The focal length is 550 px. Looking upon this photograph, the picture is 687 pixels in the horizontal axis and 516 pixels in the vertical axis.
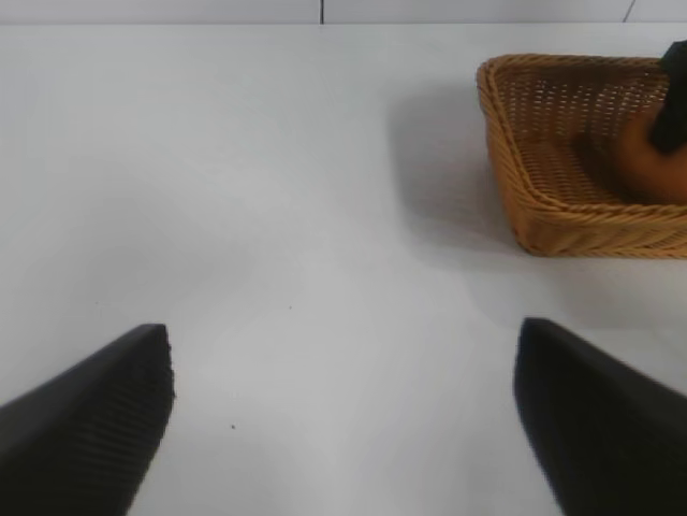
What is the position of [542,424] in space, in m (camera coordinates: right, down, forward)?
(0.038, 0.036, 0.111)

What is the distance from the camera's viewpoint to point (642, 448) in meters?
0.08

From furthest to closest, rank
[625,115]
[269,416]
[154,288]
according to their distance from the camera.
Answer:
[625,115] → [154,288] → [269,416]

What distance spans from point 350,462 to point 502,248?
220mm

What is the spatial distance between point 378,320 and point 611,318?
18.0cm

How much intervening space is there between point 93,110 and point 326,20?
28.8 cm

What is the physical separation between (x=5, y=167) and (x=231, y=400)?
12.27 inches

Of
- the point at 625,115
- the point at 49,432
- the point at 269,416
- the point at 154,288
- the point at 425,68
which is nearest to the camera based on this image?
the point at 49,432

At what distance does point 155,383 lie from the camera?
113mm

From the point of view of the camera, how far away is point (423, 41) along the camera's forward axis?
65.7 cm

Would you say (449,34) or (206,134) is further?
(449,34)

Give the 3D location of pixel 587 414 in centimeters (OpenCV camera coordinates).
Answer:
(4.0, 2.9, 9.4)

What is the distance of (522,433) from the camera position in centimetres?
36.5

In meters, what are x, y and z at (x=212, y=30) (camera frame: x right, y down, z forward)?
(-0.160, -0.247, 0.647)

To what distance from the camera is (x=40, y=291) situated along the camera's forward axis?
0.42m

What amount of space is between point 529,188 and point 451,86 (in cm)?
25.8

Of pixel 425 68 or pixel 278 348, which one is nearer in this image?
pixel 278 348

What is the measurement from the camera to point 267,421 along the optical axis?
0.36m

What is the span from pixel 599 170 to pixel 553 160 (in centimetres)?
4.2

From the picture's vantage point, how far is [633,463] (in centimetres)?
8.0

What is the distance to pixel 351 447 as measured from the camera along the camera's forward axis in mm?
353

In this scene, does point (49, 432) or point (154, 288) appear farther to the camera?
point (154, 288)

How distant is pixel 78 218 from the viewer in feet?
1.52
